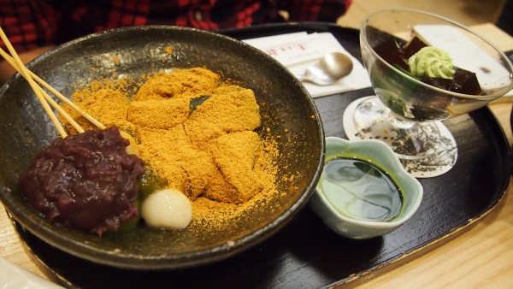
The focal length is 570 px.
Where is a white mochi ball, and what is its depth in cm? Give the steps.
Pixel: (167, 209)
Edge pixels: (141, 208), (191, 211)
Span in pixels = √((191 - 141)² + (211 - 208)²) = 50 px
Actual span ≈ 3.1 cm
Depth = focal length · actual span / span in pixels = 570 · 3.1 / 50 = 35.3 cm
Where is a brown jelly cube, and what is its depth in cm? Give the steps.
Pixel: (392, 53)
Edge pixels: (379, 44), (409, 67)
Span in pixels = √((409 - 379)² + (67 - 44)²) = 38 px
Actual span ≈ 3.0 cm
Depth = focal length · actual span / span in pixels = 570 · 3.0 / 38 = 45.0 cm
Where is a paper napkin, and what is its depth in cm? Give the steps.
Pixel: (308, 56)
Edge pixels: (243, 40), (369, 85)
Span in pixels = √((369 - 243)² + (85 - 40)²) = 134 px
Actual span ≈ 12.4 cm
Depth = focal length · actual span / span in pixels = 570 · 12.4 / 134 = 52.7 cm
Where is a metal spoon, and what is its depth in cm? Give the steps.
Pixel: (327, 69)
Edge pixels: (299, 79), (350, 61)
Span in pixels = √((350 - 299)² + (79 - 61)²) = 54 px
Actual span ≈ 4.9 cm
Depth = focal length · actual span / span in pixels = 570 · 4.9 / 54 = 51.7 cm
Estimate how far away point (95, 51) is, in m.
0.42
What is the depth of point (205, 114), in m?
0.41
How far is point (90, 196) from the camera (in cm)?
32.9
